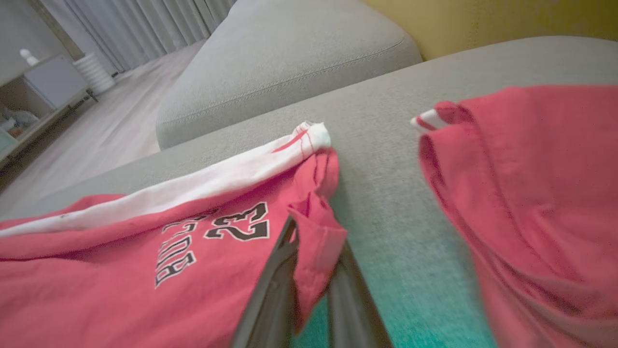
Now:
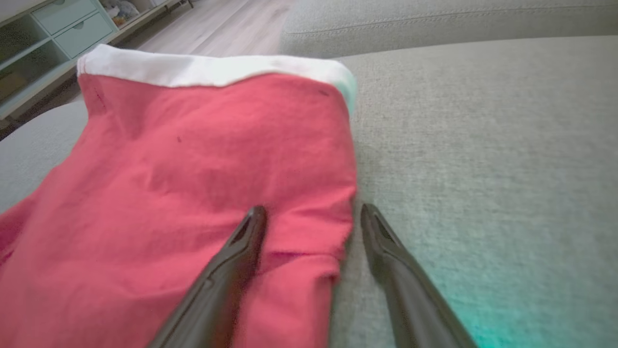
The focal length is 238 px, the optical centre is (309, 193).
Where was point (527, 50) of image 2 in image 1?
[286, 117]
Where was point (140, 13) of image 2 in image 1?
[39, 119]
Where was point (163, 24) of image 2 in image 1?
[68, 123]
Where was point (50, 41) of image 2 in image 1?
out of view
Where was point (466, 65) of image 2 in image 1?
[242, 139]
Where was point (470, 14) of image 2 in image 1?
[290, 81]
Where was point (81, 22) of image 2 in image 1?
out of view
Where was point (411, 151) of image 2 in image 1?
hidden
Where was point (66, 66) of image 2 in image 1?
out of view
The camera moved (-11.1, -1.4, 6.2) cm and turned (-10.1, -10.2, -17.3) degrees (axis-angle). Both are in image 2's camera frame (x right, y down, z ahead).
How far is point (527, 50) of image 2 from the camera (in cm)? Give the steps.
Same point in image 1: (286, 117)
Lens distortion: too large to triangulate
Depth by eye ≈ 16.6 cm
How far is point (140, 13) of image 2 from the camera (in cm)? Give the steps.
Same point in image 1: (39, 119)
Lens distortion: too large to triangulate
Depth by eye ≈ 196.5 cm
